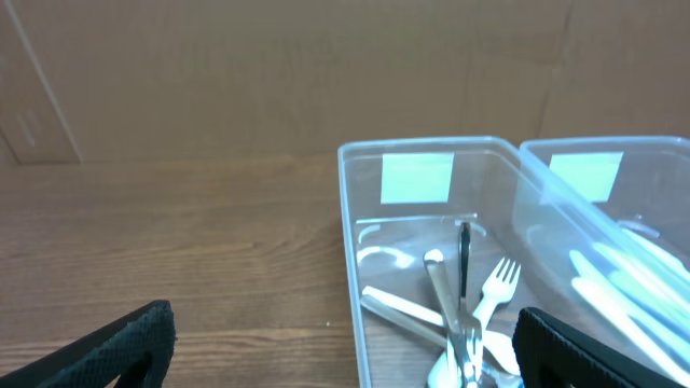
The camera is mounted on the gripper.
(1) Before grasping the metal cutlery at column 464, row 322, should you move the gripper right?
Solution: Yes.
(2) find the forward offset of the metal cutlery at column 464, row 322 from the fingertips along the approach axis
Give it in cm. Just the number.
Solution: 13.7
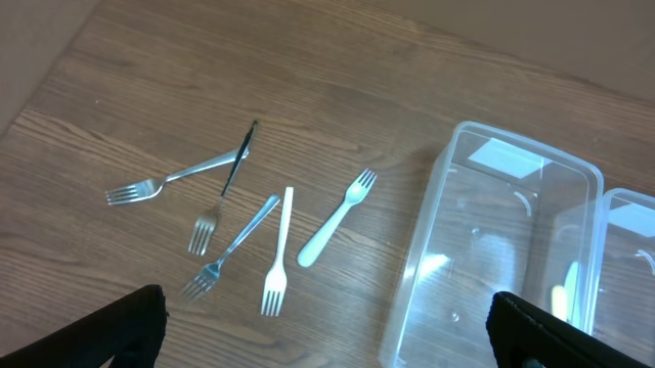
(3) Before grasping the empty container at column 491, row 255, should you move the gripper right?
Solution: Yes.
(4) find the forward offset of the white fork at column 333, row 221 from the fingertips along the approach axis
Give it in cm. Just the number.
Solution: 31.3
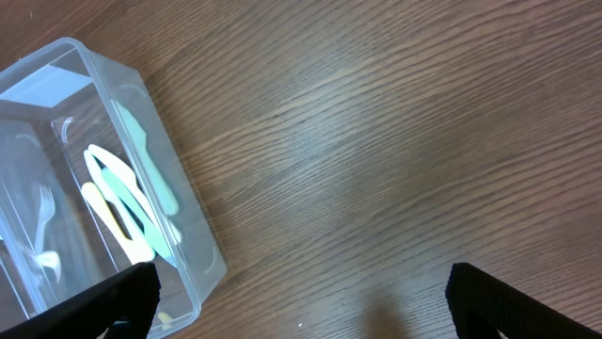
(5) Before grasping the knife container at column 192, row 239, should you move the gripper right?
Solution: No.
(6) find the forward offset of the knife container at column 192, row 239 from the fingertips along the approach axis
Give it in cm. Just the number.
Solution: 23.0
